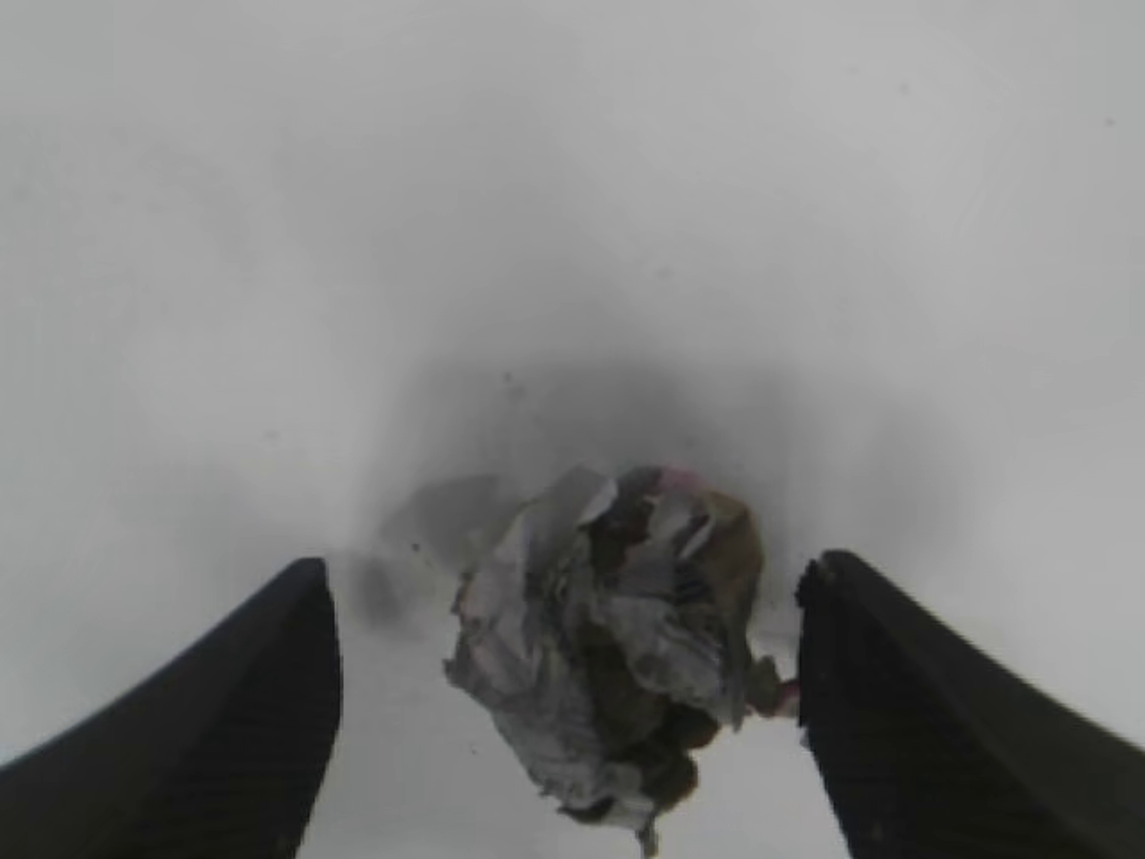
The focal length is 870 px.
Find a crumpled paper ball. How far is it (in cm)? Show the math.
Position in the image: (610, 654)
Edges: (516, 755), (752, 513)
Span in pixels = √((752 - 516)² + (755 - 513)²) = 338 px
Actual span ≈ 4.3 cm
Depth = focal length × actual span / span in pixels = 870 × 4.3 / 338 = 11.1 cm
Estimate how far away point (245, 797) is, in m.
0.09
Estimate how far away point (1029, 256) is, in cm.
12.6
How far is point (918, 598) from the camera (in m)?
0.14
